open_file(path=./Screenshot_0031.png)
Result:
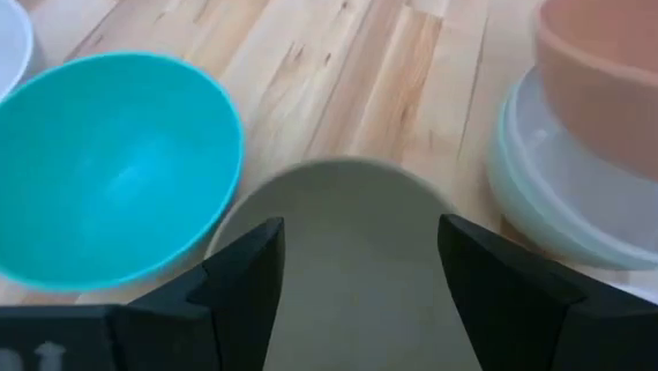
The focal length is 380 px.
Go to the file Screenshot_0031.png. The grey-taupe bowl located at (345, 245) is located 15cm from the end effector's fingertips.
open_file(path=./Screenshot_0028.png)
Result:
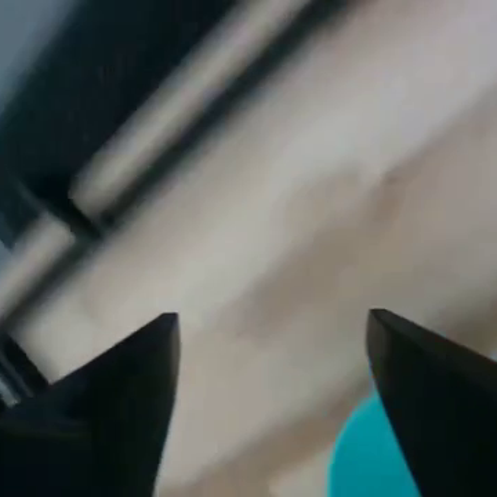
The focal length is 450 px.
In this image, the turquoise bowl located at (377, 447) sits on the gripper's right.
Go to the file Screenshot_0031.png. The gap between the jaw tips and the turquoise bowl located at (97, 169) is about 23cm.
